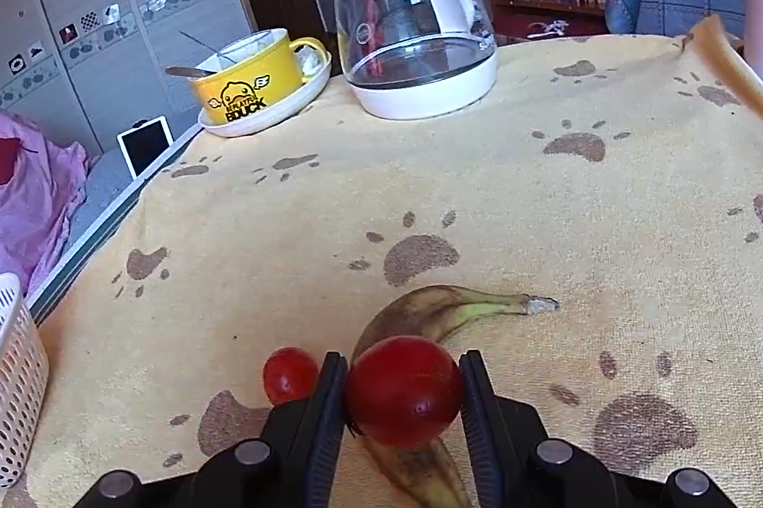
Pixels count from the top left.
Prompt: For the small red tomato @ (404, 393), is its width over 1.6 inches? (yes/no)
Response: no

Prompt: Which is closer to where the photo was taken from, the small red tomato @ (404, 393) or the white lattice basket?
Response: the small red tomato

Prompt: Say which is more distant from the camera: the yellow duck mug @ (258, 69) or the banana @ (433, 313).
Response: the yellow duck mug

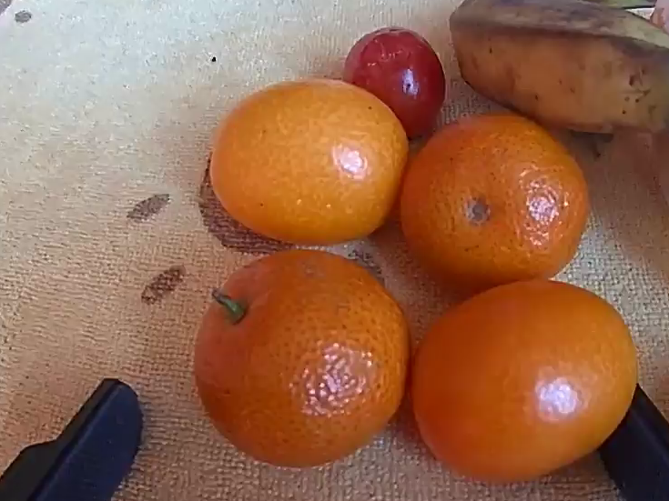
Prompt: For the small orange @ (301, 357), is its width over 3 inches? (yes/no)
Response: no

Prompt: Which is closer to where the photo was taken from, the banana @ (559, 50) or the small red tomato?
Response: the banana

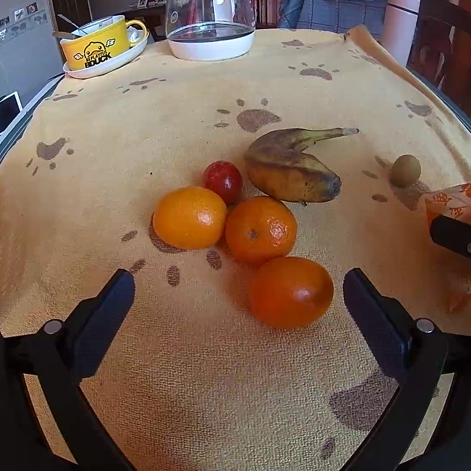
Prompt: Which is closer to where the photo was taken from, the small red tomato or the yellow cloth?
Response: the yellow cloth

